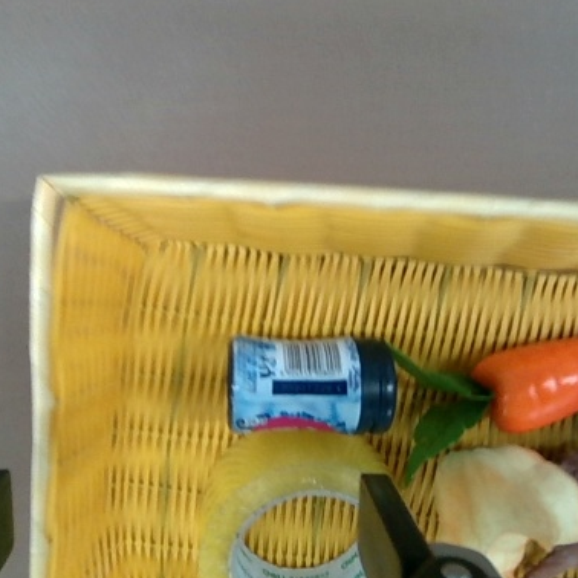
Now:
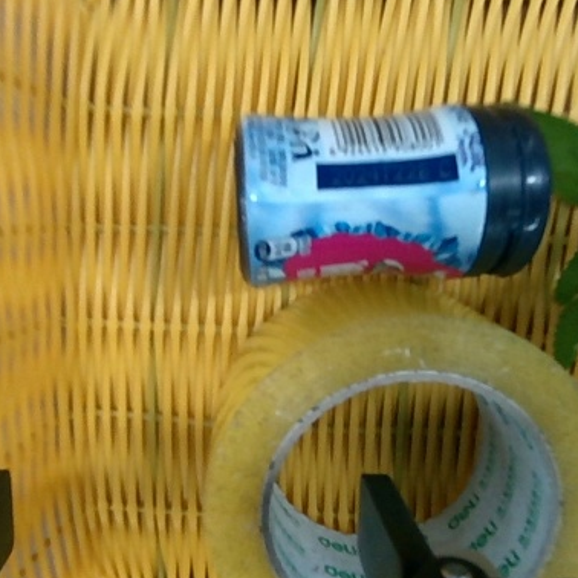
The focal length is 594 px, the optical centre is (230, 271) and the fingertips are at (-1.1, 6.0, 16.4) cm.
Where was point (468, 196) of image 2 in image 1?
[351, 403]
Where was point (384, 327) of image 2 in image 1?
[303, 467]
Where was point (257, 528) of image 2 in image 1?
[227, 569]
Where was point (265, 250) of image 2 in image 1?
[241, 422]
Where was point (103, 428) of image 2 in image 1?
[133, 494]
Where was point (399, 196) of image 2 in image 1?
[315, 400]
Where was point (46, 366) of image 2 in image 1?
[103, 458]
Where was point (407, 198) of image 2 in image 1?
[319, 401]
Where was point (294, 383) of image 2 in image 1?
[252, 493]
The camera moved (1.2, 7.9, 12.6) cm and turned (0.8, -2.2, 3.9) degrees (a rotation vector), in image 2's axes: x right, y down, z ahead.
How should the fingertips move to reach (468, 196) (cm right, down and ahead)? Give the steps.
Same point in image 1: (351, 403)
Lens distortion: small
Without the rotation = (351, 403) rotated by (-0.8, 2.2, -3.9) degrees = (384, 404)
Disparity in y = 404 − 196 = 208 px
Pixels from centre = 404 − 271 = 133 px
Depth = (focal length × move down − pixels from centre × move ahead) ÷ disparity = (594 × 7.9 − 133 × 12.6) ÷ 208 = (4692.6 − 1675.8) ÷ 208 = 3016.8 ÷ 208 = 14.5 cm
Right of the camera = (x − centre x) × depth ÷ focal length = (468 − 230) × 14.5 ÷ 594 = 5.8 cm
Down from the camera = (y − centre y) × depth ÷ focal length = (196 − 271) × 14.5 ÷ 594 = -1.8 cm
From the fingertips = (right, down, depth) − fingertips = (5.8, -1.8, 14.5) − (-1.1, 6.0, 16.4) = (6.9, -7.8, -1.9) cm
Between the fingers? no
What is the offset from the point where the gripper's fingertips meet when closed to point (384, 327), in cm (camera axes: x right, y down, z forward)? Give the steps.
Same point in image 1: (303, 467)
Lens distortion: small
Without the rotation = (303, 467) rotated by (-0.8, 2.2, -3.9) degrees = (340, 471)
Disparity in y = 471 − 327 = 144 px
Pixels from centre = 471 − 271 = 200 px
Depth = (focal length × move down − pixels from centre × move ahead) ÷ disparity = (594 × 7.9 − 200 × 12.6) ÷ 144 = (4692.6 − 2520) ÷ 144 = 2172.6 ÷ 144 = 15.1 cm
Right of the camera = (x − centre x) × depth ÷ focal length = (384 − 230) × 15.1 ÷ 594 = 3.9 cm
Down from the camera = (y − centre y) × depth ÷ focal length = (327 − 271) × 15.1 ÷ 594 = 1.4 cm
From the fingertips = (right, down, depth) − fingertips = (3.9, 1.4, 15.1) − (-1.1, 6.0, 16.4) = (5.0, -4.6, -1.3) cm
Between the fingers? no
